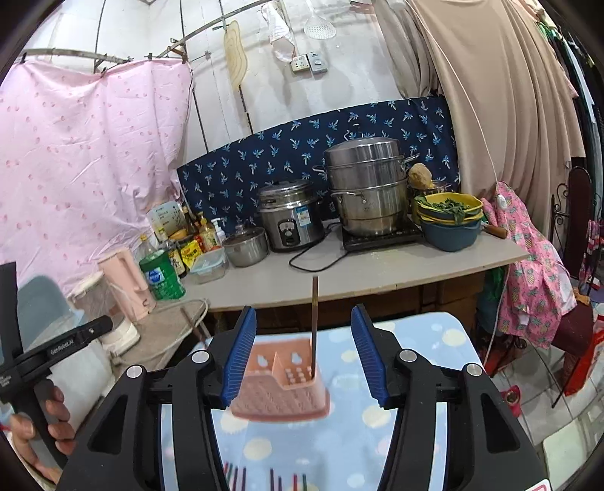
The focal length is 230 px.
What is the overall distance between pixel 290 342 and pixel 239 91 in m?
1.250

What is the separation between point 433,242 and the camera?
0.690 m

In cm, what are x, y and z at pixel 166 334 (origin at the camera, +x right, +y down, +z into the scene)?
(-38.2, 22.3, 54.4)

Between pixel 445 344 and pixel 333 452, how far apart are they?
0.296 m

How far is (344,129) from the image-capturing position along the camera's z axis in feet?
3.091

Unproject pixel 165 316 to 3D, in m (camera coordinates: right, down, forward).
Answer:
(-0.439, 0.199, 0.630)

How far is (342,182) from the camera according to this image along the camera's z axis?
73.7cm

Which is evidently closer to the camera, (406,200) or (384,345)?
(384,345)

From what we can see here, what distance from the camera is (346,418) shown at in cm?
31.0

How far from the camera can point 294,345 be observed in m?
0.333

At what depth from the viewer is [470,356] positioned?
13.01 inches

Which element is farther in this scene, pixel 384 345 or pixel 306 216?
pixel 306 216

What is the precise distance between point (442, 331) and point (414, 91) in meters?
1.079

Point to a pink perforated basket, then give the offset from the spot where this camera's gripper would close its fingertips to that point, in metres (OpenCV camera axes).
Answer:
[279,395], offset (-0.036, 0.173, 0.171)

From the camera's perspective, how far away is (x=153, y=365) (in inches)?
16.79

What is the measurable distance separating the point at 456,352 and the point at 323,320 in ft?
1.410

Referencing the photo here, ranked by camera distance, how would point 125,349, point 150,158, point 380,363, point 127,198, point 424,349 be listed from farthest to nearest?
point 150,158 > point 127,198 > point 125,349 > point 424,349 > point 380,363

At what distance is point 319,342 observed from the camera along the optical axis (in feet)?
1.647
